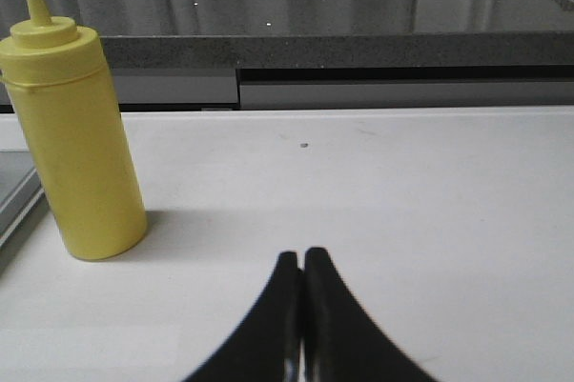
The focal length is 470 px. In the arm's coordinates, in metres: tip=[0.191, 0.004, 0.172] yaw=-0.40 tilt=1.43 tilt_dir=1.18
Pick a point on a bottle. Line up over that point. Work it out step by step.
Bottle: pixel (73, 135)
Going straight down, the gripper lands: below the picture
Gap right in the picture ≈ -0.152 m
Gap up in the picture ≈ 0.182 m
Picture right, in the arm's axes = (cos(yaw), sin(yaw)) = (cos(-0.40), sin(-0.40)) = (0.921, -0.389)
Picture up, in the arm's axes = (-sin(yaw), cos(yaw)) = (0.389, 0.921)
Move = gap right × picture right + gap up × picture up = -0.152 × (0.921, -0.389) + 0.182 × (0.389, 0.921) = (-0.069, 0.227) m
Target = tip + move = (0.191, 0.004) + (-0.069, 0.227) = (0.122, 0.231) m
Length of the move = √((-0.069)² + 0.227²) = 0.237 m
Lined up before moving (within 0.02 m)? 0.237 ≥ 0.02, so no
